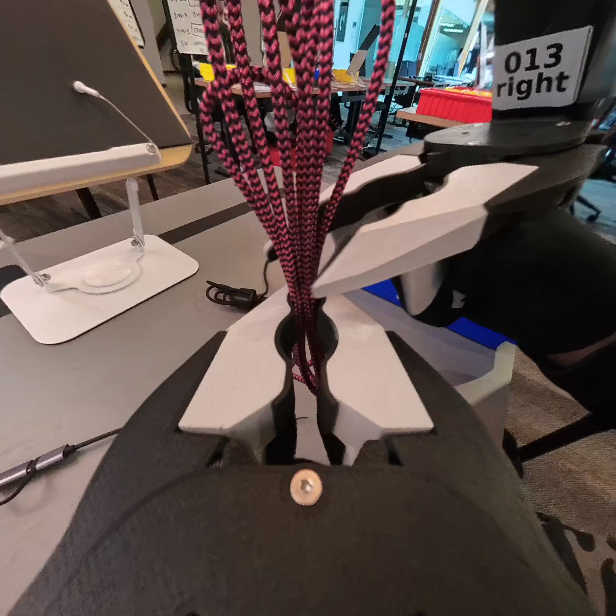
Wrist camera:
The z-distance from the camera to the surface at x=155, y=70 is 432.5 centimeters.
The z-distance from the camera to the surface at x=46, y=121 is 26.9 centimeters.
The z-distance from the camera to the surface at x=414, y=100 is 442.8 centimeters.
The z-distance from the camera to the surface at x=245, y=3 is 256.8 centimeters.
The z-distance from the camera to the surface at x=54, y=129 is 27.2 centimeters.
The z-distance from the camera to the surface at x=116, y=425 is 25.7 centimeters.
